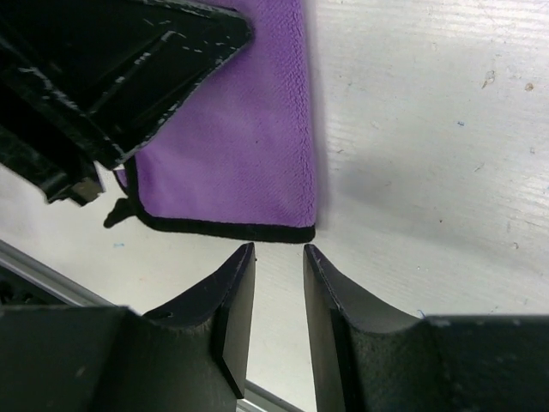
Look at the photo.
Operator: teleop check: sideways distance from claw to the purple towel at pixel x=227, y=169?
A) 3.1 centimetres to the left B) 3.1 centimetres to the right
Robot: A) 3.1 centimetres to the left
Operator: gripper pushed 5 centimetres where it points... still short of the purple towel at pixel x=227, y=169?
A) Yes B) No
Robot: A) Yes
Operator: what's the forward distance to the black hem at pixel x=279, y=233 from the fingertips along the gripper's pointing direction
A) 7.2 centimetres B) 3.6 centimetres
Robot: B) 3.6 centimetres
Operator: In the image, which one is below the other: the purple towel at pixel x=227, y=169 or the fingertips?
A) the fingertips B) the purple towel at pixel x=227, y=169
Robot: A) the fingertips
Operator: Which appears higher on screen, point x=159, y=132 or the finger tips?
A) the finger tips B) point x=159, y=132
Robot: B) point x=159, y=132
